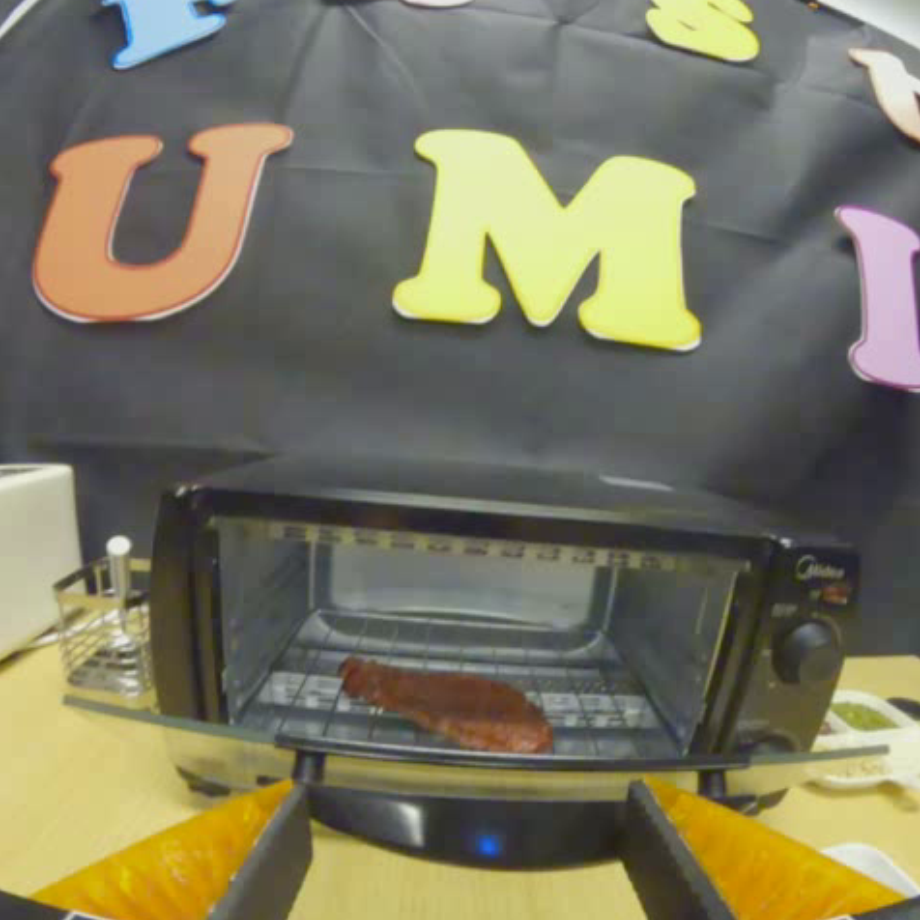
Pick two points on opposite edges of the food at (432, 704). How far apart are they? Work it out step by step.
Actual size: about 12.2 cm
Edges: (342, 689), (550, 724)
Size in pixels = sqrt((550 - 342)^2 + (724 - 689)^2) = 211 px
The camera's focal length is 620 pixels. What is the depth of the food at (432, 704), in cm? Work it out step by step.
Distance from the camera = focal length * actual size / size in pixels = 620 * 12.2 / 211 = 35.8 cm
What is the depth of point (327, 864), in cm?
27.1
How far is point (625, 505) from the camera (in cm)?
32.4
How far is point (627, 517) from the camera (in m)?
0.285
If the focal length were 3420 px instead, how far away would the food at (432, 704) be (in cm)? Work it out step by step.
Distance from the camera = focal length * actual size / size in pixels = 3420 * 12.2 / 211 = 197.7 cm
